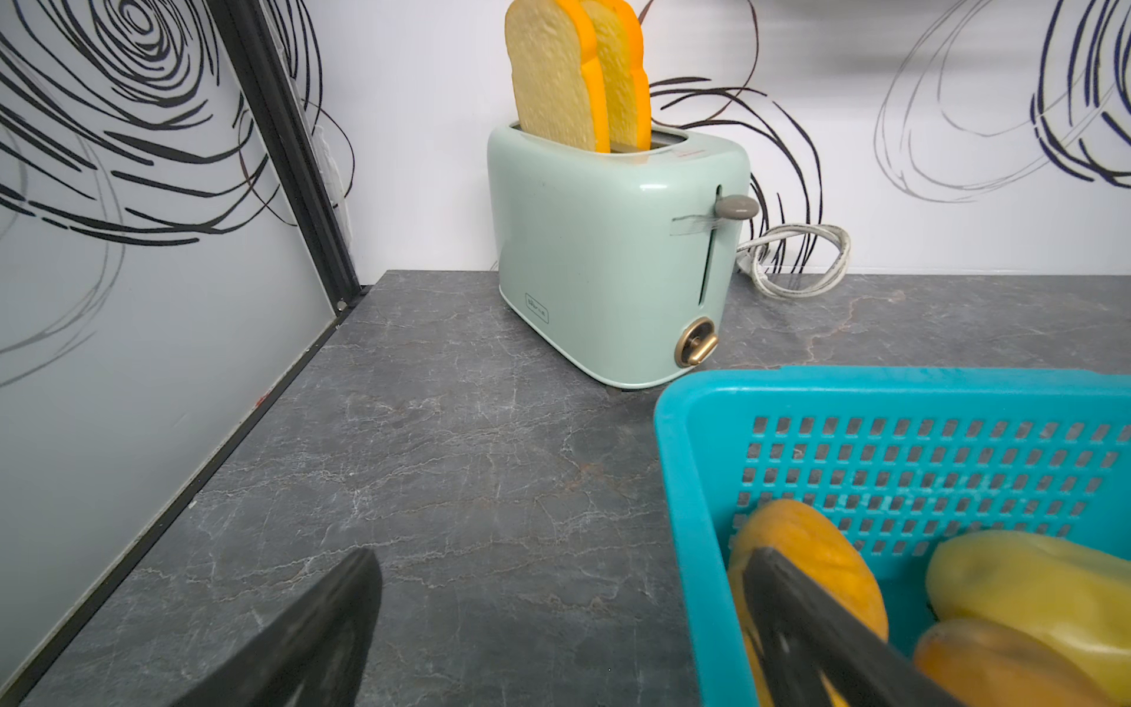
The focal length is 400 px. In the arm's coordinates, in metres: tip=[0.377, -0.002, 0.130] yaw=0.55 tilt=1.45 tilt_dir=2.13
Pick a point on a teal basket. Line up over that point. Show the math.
Teal basket: pixel (920, 455)
Where the gripper would land: below the image
Error right in the image: about 0.169 m
Error up in the image: about 0.081 m
Image right, in the arm's axes = (cos(yaw), sin(yaw)) = (cos(0.55), sin(0.55)) = (0.853, 0.523)
Image up, in the arm's axes = (-sin(yaw), cos(yaw)) = (-0.523, 0.853)
Move = error right * image right + error up * image up = 0.169 * (0.853, 0.523) + 0.081 * (-0.523, 0.853) = (0.102, 0.157) m
Target = tip + move = (0.377, -0.002) + (0.102, 0.157) = (0.479, 0.155) m
Distance to move = sqrt(0.102^2 + 0.157^2) = 0.187 m
Lined up already (within 0.02 m)? 0.187 >= 0.02, so no
